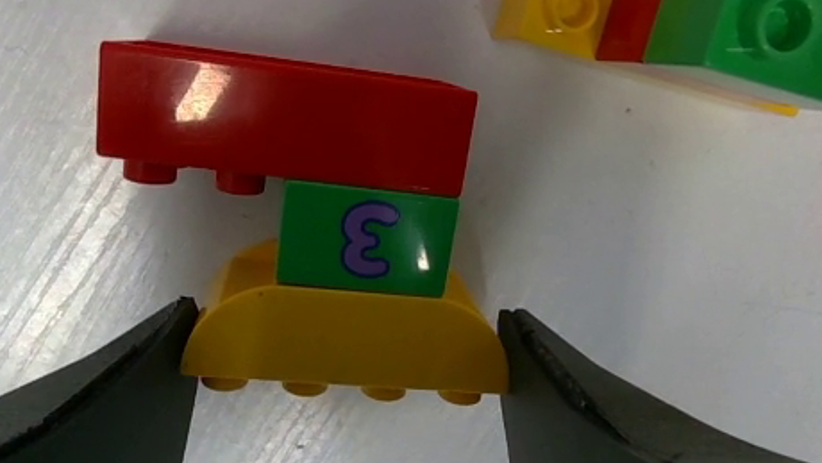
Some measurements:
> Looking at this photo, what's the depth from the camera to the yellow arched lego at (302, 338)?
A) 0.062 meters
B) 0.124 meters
B) 0.124 meters
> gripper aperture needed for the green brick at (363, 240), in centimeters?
1.8 centimeters.
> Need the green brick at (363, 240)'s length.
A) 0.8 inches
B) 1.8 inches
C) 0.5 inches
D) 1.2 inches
D) 1.2 inches
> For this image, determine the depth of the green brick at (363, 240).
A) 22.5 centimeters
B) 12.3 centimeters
B) 12.3 centimeters
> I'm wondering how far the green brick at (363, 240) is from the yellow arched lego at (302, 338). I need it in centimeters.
2.0 centimeters.
